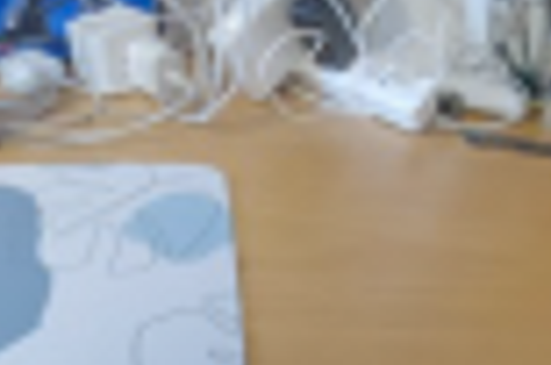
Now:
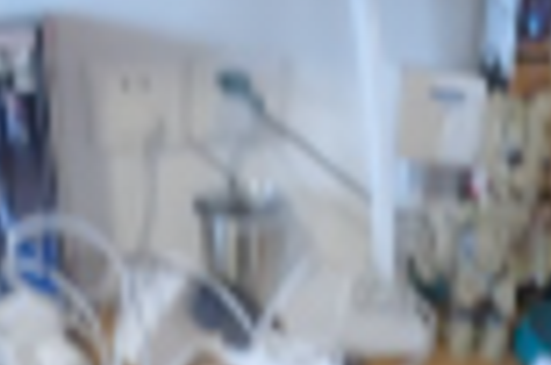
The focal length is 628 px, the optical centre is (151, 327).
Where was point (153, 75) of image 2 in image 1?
out of view
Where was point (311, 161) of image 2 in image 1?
out of view
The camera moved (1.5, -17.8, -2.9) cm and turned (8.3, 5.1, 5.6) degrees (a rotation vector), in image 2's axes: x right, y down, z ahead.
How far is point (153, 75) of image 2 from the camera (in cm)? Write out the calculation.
Match in image 1: out of view, so can't triangulate
Estimated depth: about 54.7 cm
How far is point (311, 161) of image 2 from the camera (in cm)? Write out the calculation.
Match in image 1: out of view, so can't triangulate
Estimated depth: about 59.9 cm
